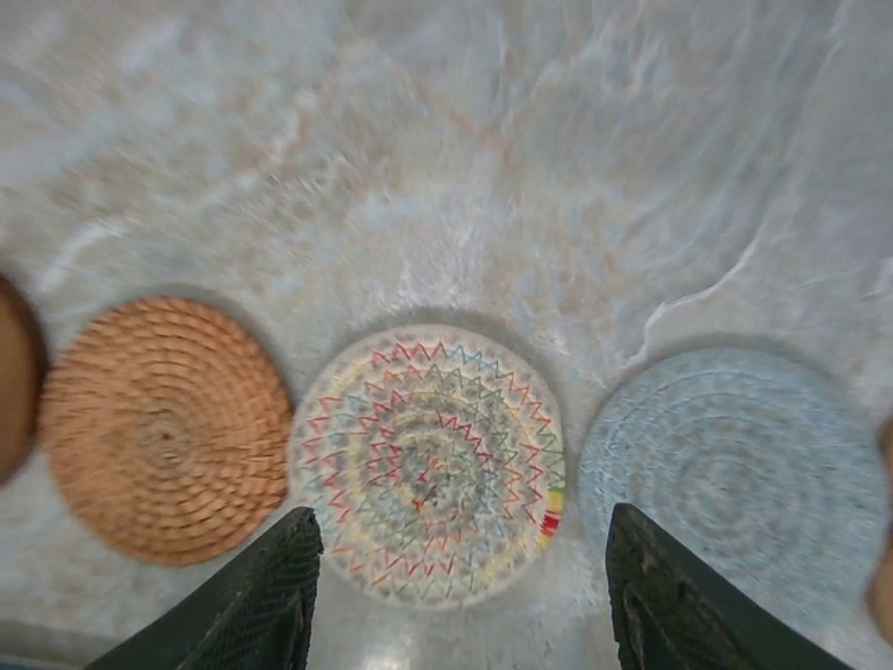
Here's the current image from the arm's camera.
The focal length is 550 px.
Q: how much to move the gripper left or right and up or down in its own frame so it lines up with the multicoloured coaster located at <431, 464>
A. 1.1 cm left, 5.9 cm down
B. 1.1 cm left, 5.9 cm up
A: A.
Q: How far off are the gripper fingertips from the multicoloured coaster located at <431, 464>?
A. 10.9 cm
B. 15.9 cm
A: A.
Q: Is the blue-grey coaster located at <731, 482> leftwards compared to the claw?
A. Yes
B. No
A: B.
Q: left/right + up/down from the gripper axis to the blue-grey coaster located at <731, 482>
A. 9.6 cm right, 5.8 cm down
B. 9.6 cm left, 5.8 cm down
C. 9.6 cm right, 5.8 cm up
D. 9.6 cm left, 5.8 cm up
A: A.
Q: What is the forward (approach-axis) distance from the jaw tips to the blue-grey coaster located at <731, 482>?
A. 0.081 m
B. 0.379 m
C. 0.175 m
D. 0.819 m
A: A.
